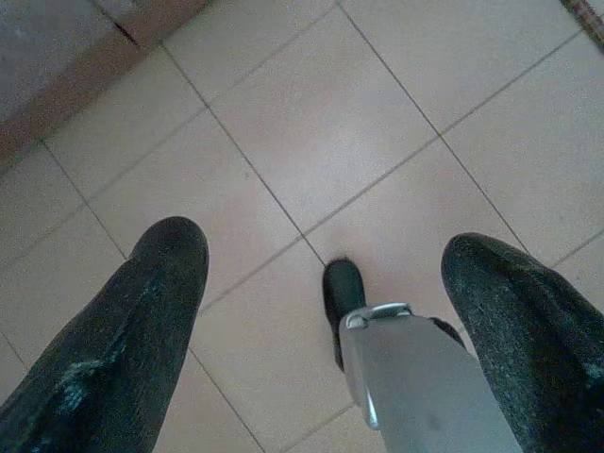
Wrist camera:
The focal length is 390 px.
Find the depth of the point at <497, 259>. Answer in a sentence.
From where the picture was taken, the point at <497, 259> is about 8.2 centimetres away.
I'd like the distance from the camera to the point at <314, 130>. Answer in a sentence.
The camera sees the point at <314, 130> at a depth of 67.5 centimetres.
Using depth, how far is the point at <384, 159> from the point at <314, 130>? Answer in a sentence.
distance from the point at <384, 159> to the point at <314, 130> is roughly 13.3 centimetres
